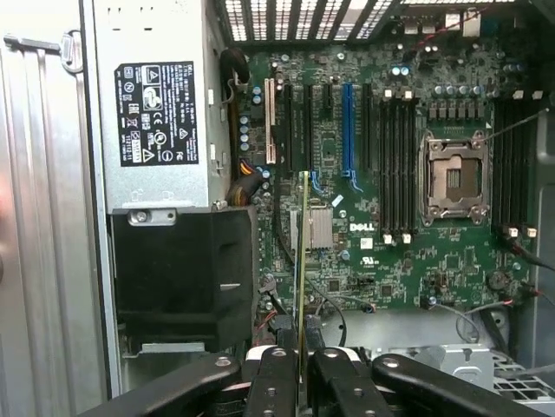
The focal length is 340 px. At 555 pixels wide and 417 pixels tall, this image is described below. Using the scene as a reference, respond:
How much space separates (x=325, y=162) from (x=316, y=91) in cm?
7.6

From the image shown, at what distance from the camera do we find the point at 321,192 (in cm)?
37.0

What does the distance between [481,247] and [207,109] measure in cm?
33.1

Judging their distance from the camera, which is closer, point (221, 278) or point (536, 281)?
point (221, 278)

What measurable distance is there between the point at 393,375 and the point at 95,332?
397 mm

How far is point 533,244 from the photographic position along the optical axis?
37.6cm

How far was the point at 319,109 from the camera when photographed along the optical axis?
0.362 meters

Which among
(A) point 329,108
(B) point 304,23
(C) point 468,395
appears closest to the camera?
(C) point 468,395

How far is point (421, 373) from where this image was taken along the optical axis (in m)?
0.096

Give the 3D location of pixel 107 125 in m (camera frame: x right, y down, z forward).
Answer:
(-0.108, -0.056, 0.217)

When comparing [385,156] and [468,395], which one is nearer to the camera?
[468,395]

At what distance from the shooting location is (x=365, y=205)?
372 millimetres

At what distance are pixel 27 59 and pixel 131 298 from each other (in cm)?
31.6

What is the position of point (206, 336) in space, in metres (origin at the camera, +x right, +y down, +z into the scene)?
(-0.049, 0.086, 0.238)

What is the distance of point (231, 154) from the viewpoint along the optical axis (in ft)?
1.191

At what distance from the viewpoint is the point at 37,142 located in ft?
1.231

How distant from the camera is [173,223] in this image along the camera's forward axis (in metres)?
0.222

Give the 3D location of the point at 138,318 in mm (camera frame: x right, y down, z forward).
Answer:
(-94, 72, 230)

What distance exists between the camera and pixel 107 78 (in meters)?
0.214

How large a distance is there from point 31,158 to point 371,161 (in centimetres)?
37.4

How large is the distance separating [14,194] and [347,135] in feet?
1.227

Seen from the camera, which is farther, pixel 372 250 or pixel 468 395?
pixel 372 250

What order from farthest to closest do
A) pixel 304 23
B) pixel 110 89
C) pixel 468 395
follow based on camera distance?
pixel 304 23 > pixel 110 89 > pixel 468 395
